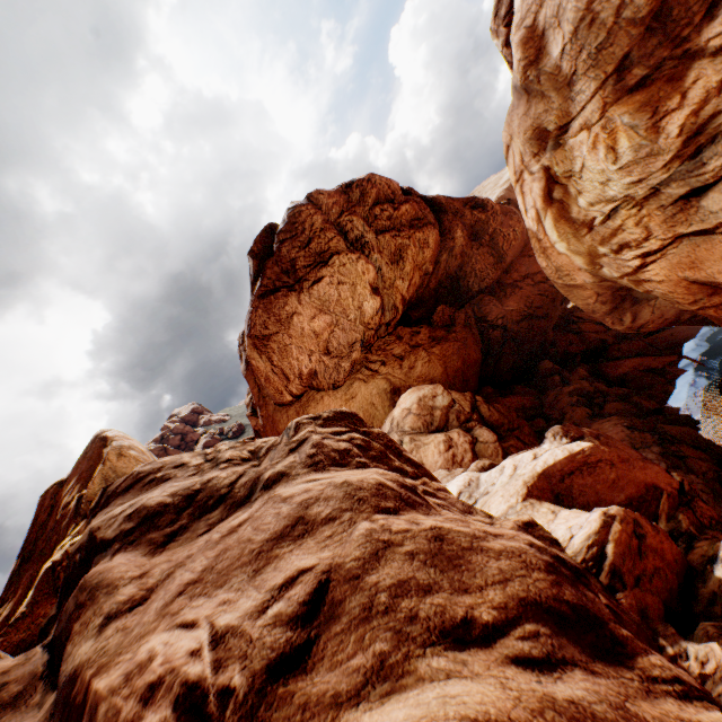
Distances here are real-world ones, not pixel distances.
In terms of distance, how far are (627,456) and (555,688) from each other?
409 inches

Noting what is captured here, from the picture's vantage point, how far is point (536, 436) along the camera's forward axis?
31.4 m

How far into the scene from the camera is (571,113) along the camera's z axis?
1498 cm

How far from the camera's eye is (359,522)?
739cm

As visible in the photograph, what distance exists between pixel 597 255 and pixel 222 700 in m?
19.4

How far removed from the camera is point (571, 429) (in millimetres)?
13633

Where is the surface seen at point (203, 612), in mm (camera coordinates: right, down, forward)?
(-2636, 4204, 6047)

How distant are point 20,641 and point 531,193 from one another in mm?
32807

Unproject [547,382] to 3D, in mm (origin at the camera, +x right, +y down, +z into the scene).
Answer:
(20607, 2428, 39844)

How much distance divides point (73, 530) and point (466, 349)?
110 ft

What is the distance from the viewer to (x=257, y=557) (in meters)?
7.07

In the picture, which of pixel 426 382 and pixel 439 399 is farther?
pixel 426 382

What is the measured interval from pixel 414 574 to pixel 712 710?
4038mm

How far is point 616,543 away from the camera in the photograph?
9.02m

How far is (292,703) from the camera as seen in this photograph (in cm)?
450

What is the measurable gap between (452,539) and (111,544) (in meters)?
9.15

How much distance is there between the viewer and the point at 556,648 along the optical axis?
5.11m

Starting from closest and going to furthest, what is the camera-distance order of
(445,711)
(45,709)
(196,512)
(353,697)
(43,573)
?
(445,711) < (353,697) < (45,709) < (196,512) < (43,573)

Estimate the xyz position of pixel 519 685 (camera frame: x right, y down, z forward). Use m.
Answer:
(1.94, 3.97, 4.41)

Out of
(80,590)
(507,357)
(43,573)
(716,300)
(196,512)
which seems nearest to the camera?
(80,590)

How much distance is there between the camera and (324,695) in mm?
4559

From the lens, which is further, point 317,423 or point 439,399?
point 439,399

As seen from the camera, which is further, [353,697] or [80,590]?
[80,590]
